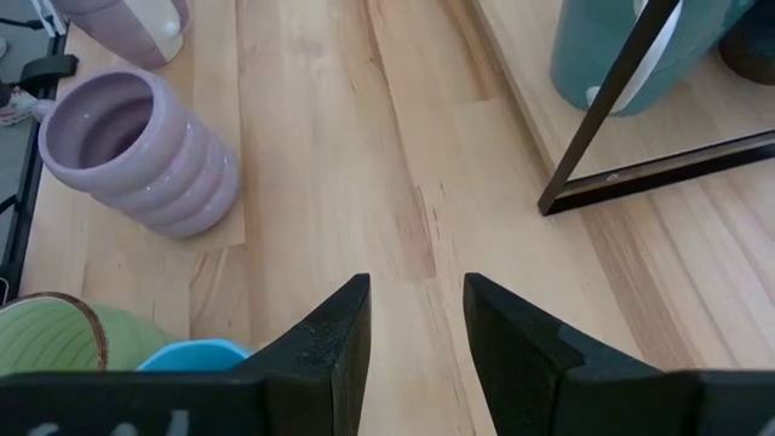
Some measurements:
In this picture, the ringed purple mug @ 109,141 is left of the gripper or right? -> Left.
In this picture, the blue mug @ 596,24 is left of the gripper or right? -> Right.
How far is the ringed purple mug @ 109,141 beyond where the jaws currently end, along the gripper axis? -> 18 cm.
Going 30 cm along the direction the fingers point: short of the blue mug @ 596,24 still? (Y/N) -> N.
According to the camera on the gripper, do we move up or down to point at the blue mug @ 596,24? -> Up.
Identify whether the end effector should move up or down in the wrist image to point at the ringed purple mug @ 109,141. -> Up.
